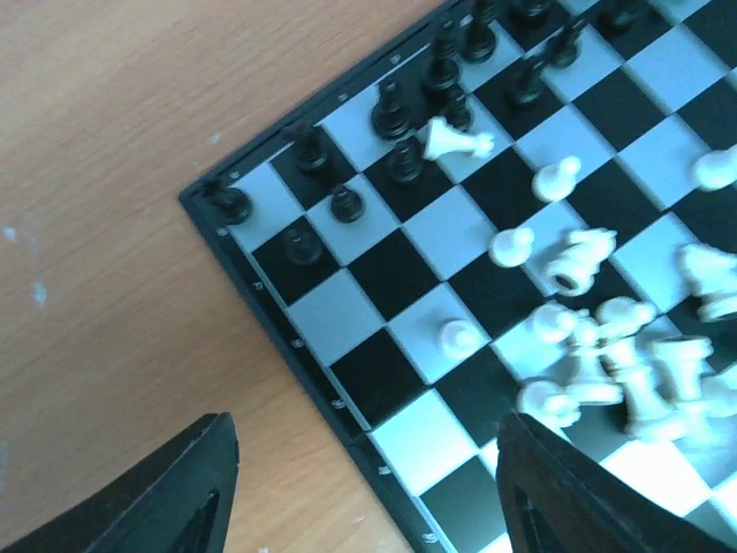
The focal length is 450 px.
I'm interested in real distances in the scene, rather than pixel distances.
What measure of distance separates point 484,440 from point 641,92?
0.169 metres

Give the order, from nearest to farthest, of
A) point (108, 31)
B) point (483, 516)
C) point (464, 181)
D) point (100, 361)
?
point (483, 516) < point (464, 181) < point (100, 361) < point (108, 31)

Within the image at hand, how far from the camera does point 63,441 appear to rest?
0.219m

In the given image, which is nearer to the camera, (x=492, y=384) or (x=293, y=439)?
(x=492, y=384)

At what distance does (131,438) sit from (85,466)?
2.6 centimetres

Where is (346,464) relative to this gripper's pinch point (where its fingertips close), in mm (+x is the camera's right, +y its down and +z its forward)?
(-9, 50, 109)

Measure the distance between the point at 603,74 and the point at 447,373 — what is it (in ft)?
0.503

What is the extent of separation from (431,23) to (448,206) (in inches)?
3.65

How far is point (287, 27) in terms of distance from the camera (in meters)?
0.241

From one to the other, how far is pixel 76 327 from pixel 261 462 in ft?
0.385

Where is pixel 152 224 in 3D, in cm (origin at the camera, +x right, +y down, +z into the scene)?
(-10.9, -2.8, 23.2)

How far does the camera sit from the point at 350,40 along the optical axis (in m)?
0.236

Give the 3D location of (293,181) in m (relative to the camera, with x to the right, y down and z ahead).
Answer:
(-0.033, -0.045, 0.210)

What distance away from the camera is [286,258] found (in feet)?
0.672

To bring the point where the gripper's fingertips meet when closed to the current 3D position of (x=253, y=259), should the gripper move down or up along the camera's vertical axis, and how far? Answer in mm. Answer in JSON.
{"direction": "up", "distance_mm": 43}

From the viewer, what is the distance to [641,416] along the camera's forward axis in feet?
0.553

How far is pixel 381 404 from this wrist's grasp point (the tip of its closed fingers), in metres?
0.098

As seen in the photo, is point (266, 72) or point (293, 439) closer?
point (293, 439)

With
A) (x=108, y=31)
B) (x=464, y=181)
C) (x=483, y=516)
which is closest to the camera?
(x=483, y=516)

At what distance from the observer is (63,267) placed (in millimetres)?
233

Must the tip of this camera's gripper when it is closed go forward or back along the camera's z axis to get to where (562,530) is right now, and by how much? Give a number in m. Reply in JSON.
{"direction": "back", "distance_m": 0.027}

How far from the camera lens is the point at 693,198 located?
19.1cm

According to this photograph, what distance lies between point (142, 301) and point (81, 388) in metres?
0.052

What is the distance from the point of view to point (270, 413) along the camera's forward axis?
0.211 meters

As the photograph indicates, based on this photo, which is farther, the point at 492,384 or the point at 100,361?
the point at 100,361

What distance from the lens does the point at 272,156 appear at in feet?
0.702

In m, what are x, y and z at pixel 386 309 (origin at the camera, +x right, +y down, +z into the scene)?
(0.010, 0.013, 0.197)
